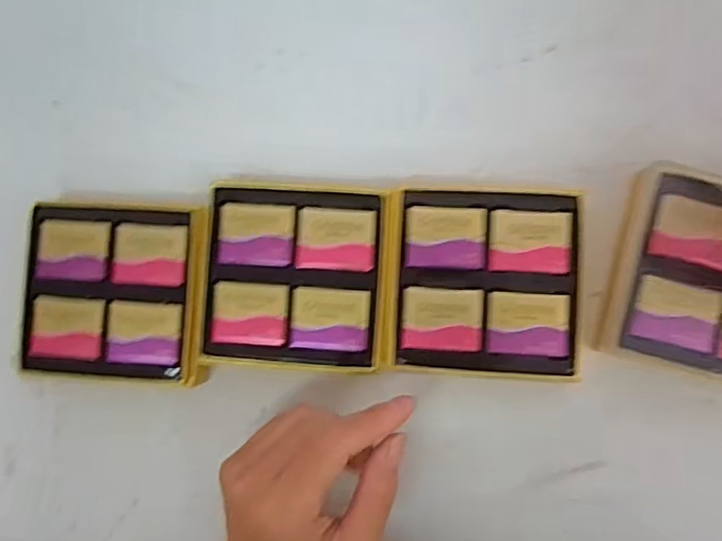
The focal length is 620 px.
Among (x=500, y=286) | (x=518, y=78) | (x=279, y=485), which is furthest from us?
(x=518, y=78)

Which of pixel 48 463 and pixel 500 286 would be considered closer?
pixel 500 286

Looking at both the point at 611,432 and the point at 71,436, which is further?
the point at 71,436

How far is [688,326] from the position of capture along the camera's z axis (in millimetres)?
307

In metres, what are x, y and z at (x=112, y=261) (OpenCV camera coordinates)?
(-0.134, -0.005, 0.334)

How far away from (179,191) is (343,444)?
17.4 centimetres

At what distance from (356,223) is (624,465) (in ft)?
0.63

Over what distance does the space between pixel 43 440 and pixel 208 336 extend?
0.13 meters

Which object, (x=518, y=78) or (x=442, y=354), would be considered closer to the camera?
(x=442, y=354)

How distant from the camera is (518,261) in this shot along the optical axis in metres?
0.31

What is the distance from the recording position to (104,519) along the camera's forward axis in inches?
13.99

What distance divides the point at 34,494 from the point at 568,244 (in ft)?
1.09

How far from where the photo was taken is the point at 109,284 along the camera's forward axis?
1.093 feet

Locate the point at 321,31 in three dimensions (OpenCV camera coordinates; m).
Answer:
(-0.023, -0.142, 0.365)

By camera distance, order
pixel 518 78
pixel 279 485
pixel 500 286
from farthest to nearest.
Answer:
pixel 518 78 → pixel 500 286 → pixel 279 485

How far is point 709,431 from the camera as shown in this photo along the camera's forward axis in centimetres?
32.9

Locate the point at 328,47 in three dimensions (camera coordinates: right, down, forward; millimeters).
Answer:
(-20, -132, 366)

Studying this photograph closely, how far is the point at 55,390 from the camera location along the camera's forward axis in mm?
359

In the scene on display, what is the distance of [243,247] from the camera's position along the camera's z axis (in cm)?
32.7

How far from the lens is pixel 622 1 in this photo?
34.2cm

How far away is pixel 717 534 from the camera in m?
0.33

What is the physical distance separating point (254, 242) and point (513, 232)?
5.28 inches

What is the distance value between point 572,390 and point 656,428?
0.168 ft
